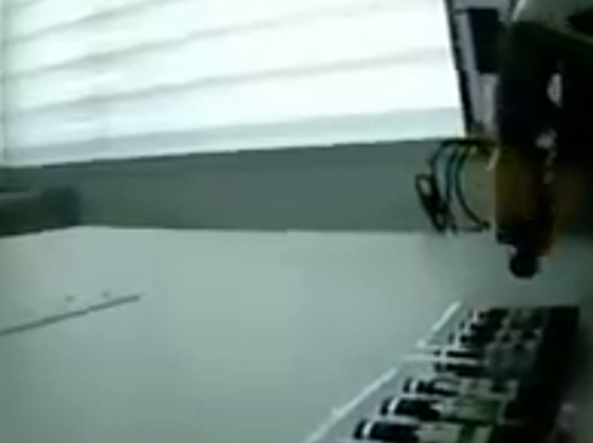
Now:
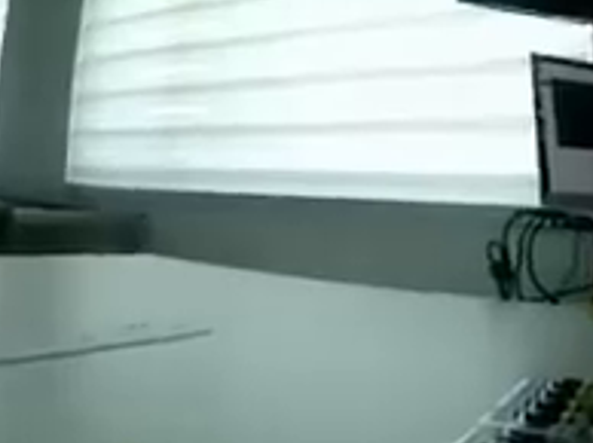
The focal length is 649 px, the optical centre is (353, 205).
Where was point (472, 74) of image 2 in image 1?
[386, 11]
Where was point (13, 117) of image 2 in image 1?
out of view
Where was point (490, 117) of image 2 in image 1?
[408, 51]
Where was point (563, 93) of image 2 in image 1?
[479, 20]
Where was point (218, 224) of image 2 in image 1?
[151, 188]
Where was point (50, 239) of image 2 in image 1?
out of view
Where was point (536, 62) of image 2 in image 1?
out of view
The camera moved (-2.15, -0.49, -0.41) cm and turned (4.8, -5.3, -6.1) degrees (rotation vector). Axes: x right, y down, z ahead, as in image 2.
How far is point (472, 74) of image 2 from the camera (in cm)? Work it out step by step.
Match in image 1: (386, 11)
Lens distortion: too large to triangulate
Estimated depth ~ 147.8 cm
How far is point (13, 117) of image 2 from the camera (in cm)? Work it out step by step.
Match in image 1: out of view, so can't triangulate
Estimated depth ~ 245.9 cm
